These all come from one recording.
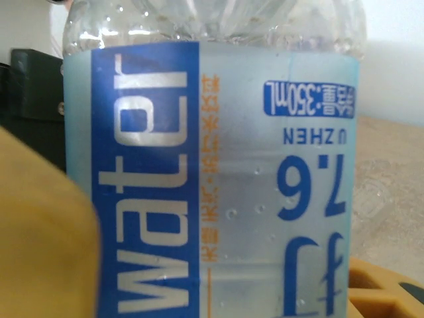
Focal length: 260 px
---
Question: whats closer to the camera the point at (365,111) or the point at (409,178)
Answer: The point at (409,178) is the nearer one.

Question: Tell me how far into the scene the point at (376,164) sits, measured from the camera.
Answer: Depth: 46.6 cm.

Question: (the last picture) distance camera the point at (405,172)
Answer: Around 43.6 cm.

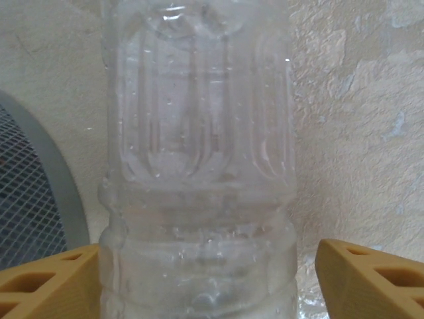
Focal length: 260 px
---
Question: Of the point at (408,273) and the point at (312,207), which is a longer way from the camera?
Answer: The point at (312,207) is more distant.

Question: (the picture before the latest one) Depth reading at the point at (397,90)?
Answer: Depth: 50.7 cm.

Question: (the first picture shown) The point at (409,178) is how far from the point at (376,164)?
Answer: They're about 5.6 cm apart.

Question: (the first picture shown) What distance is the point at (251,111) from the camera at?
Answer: Looks like 5.5 cm.

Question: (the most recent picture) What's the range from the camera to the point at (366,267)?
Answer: That's 6.8 cm.

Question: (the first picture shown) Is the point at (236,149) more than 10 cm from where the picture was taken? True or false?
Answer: false

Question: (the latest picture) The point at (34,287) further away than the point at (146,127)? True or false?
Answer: false

